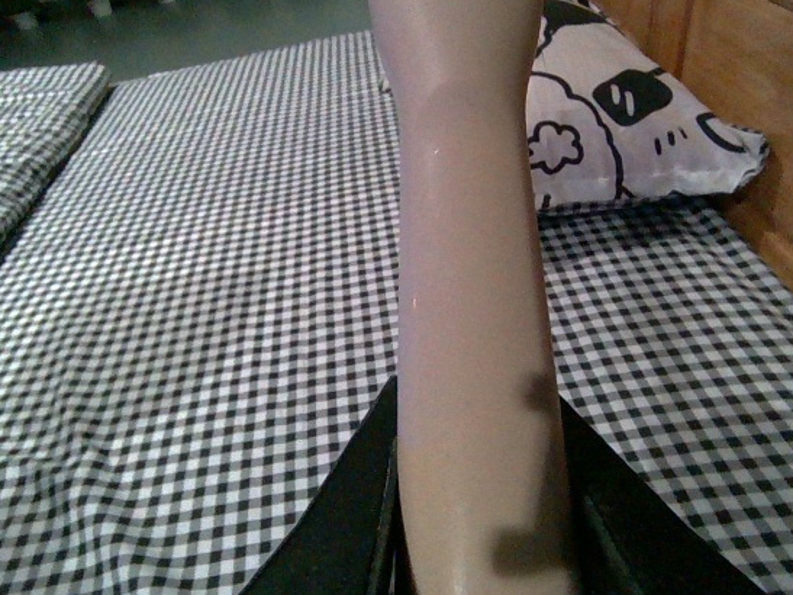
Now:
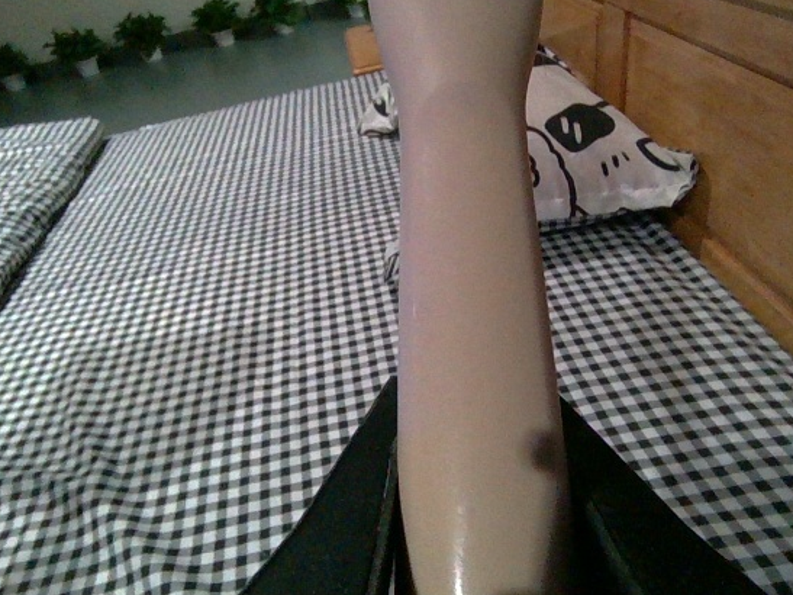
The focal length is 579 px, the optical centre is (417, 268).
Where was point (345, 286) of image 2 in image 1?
[361, 263]
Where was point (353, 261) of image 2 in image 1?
[370, 236]
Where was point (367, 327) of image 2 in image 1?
[384, 312]
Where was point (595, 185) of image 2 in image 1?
[645, 164]
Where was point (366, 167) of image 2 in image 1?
[386, 129]
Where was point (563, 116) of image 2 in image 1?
[613, 84]
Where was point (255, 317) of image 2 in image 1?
[263, 293]
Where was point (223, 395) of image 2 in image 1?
[225, 381]
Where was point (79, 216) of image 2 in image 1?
[80, 171]
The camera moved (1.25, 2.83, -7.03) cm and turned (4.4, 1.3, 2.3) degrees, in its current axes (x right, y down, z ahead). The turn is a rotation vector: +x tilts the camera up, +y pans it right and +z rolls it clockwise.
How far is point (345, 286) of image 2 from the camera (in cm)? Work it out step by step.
In image 1: (361, 263)
Lens distortion: small
Without the rotation = (361, 263) rotated by (-4.4, -1.3, -2.3) degrees = (348, 310)
Shift in y = 310 - 286 = 24 px
Pixels from centre = 310 - 268 = 42 px
Depth = (focal length * move down - pixels from centre * move ahead) / shift = (579 * 2.83 - 42 * (-7.03)) / 24 = (1638.57 - (-295.26)) / 24 = 1933.83 / 24 = 80.6 cm
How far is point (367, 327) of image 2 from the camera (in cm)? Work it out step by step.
In image 1: (384, 312)
Lens distortion: small
Without the rotation = (384, 312) rotated by (-4.4, -1.3, -2.3) degrees = (373, 359)
Shift in y = 359 - 327 = 32 px
Pixels from centre = 359 - 268 = 91 px
Depth = (focal length * move down - pixels from centre * move ahead) / shift = (579 * 2.83 - 91 * (-7.03)) / 32 = (1638.57 - (-639.73)) / 32 = 2278.3 / 32 = 71.2 cm
